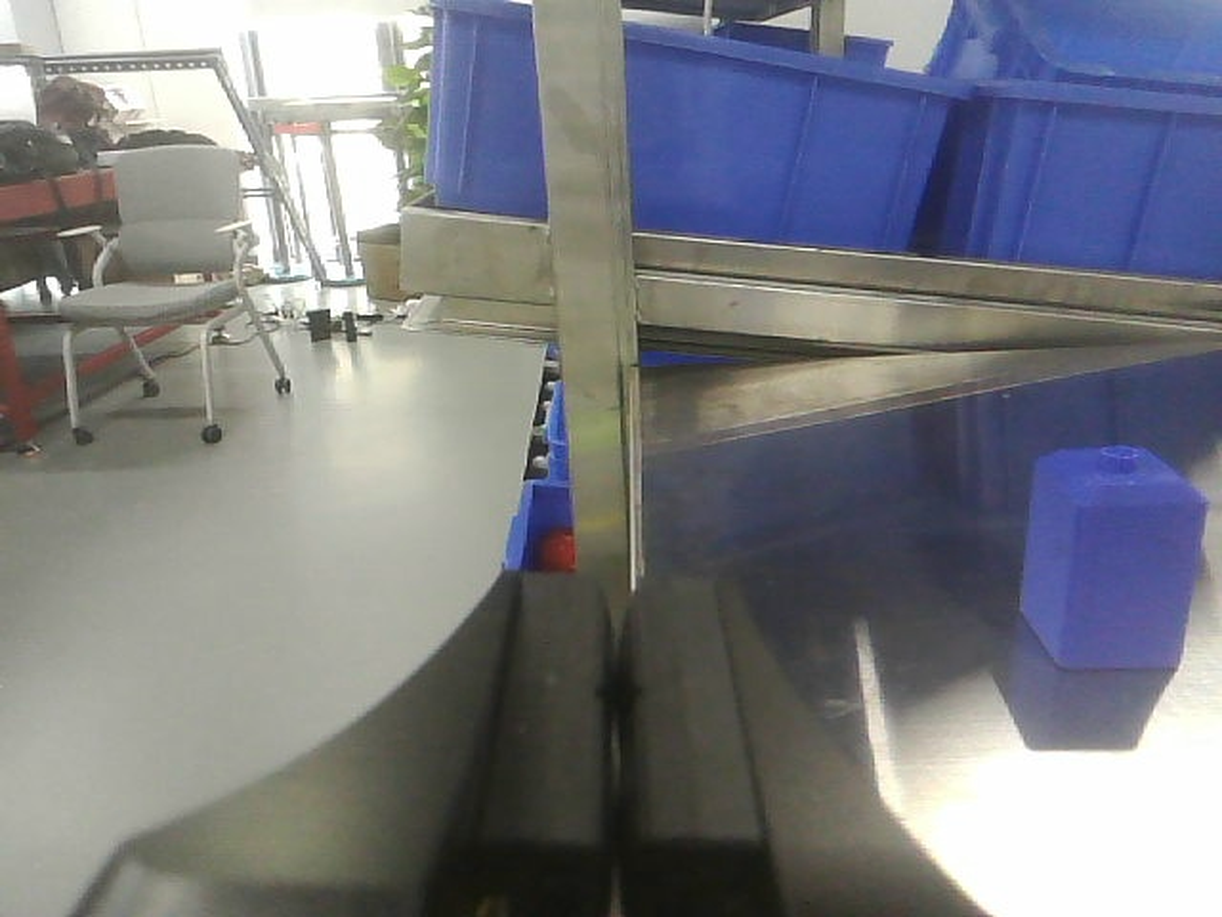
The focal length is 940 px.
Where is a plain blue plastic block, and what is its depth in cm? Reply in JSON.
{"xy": [1117, 520], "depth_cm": 33.0}
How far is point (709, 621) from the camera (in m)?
0.099
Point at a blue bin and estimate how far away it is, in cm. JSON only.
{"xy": [1075, 176], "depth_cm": 79.0}
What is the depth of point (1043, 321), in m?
0.766
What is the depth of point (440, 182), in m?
0.781
